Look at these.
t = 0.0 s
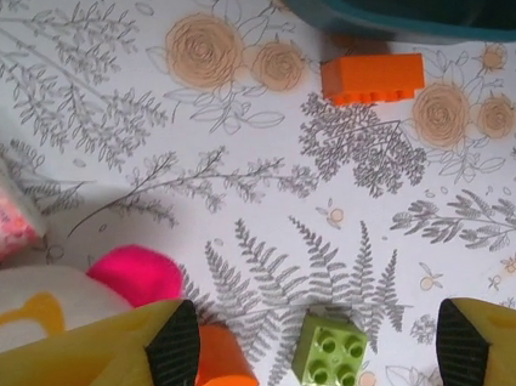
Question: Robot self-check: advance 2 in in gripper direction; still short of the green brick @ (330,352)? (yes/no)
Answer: yes

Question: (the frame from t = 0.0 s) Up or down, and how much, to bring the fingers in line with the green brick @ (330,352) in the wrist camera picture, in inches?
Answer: down 5.1 in

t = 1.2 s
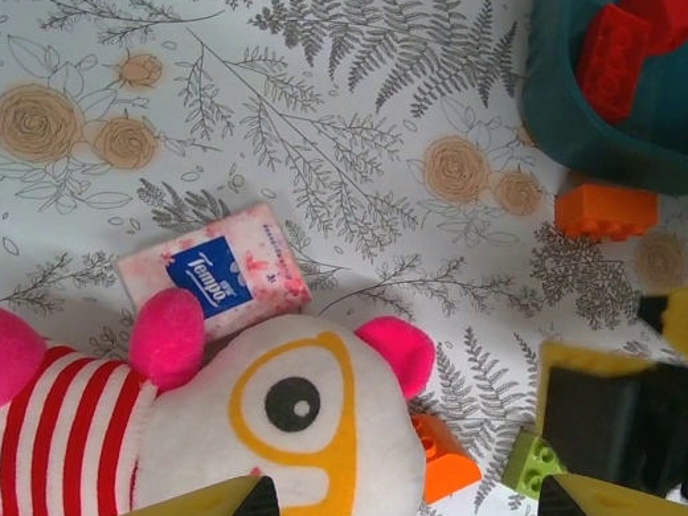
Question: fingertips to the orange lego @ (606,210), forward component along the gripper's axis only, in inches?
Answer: 8.3 in

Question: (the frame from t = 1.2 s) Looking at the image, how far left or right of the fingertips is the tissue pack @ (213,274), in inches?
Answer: left 3.4 in

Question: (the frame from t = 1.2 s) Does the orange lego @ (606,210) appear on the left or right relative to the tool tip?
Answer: right

